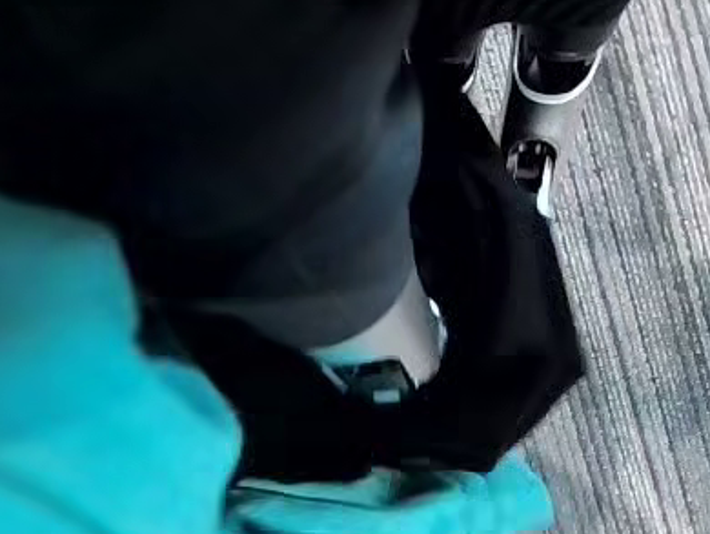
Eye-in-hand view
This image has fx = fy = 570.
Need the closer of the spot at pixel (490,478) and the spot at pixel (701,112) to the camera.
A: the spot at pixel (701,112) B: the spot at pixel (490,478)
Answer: B
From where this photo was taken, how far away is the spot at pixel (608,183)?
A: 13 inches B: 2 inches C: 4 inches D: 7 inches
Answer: A
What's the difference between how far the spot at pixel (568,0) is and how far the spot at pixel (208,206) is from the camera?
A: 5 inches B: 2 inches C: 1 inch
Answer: C
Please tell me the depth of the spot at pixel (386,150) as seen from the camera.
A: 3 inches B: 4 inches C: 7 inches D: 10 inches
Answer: A
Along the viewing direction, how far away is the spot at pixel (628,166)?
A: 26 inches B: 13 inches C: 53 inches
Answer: B
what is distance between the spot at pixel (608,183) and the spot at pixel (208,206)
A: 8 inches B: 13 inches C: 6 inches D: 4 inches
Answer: B
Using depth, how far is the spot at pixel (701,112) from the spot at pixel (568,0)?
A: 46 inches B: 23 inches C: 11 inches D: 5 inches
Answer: C
